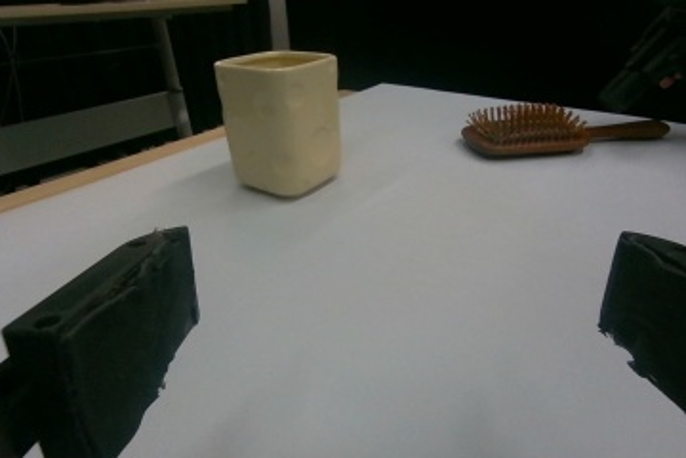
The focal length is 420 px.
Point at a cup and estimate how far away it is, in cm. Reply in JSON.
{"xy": [277, 84], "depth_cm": 30.9}
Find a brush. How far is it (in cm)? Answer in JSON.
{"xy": [521, 128], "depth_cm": 45.0}
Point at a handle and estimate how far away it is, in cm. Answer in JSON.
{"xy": [650, 128], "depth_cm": 47.9}
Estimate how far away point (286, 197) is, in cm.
36.9
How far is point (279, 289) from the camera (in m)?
0.260
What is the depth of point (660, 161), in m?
0.430
